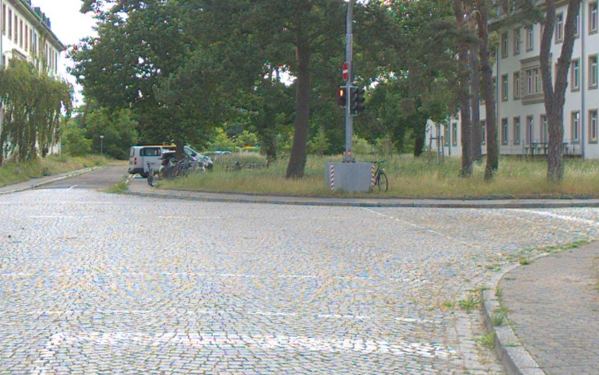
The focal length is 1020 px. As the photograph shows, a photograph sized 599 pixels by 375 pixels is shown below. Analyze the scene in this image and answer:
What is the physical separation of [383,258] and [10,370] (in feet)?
28.3

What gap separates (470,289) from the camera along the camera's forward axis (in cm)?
1212

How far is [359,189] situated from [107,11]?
27.6m

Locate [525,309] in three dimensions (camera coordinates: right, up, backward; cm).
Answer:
(214, -110, -1002)

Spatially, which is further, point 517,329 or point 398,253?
point 398,253

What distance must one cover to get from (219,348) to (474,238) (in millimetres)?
11981

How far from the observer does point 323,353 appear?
787cm

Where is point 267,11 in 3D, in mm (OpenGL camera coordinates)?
(-1197, 6209, -37496)

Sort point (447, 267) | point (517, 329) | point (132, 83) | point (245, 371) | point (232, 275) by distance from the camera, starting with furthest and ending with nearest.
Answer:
point (132, 83), point (447, 267), point (232, 275), point (517, 329), point (245, 371)

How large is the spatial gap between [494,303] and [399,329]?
1476 millimetres

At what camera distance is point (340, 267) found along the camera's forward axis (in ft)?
44.7

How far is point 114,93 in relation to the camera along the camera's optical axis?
51433mm

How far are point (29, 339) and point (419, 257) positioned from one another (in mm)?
8265

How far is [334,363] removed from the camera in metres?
7.54

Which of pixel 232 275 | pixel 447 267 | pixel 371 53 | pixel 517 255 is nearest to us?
pixel 232 275

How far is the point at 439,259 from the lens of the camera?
49.0ft

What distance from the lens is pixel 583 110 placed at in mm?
72310

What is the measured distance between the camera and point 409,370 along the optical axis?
24.8 feet

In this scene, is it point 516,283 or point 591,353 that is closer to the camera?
point 591,353

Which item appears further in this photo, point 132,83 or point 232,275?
point 132,83

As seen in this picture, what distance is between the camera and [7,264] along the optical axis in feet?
43.7

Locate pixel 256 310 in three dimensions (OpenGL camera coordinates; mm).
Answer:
(-406, -1111, -9704)

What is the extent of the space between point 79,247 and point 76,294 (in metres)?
4.99
